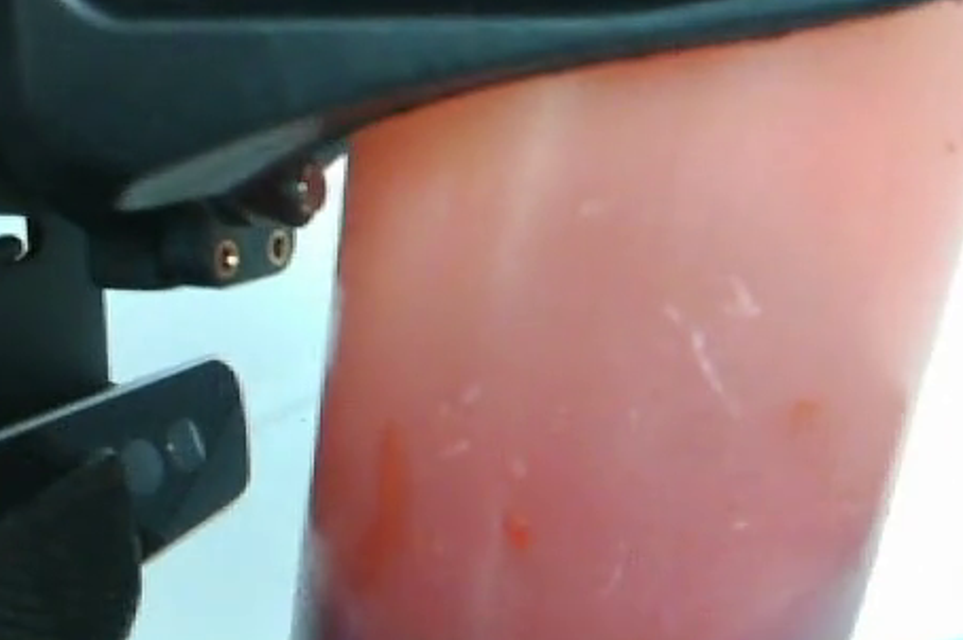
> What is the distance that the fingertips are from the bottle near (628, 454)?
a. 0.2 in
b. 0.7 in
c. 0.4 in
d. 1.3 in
d. 1.3 in
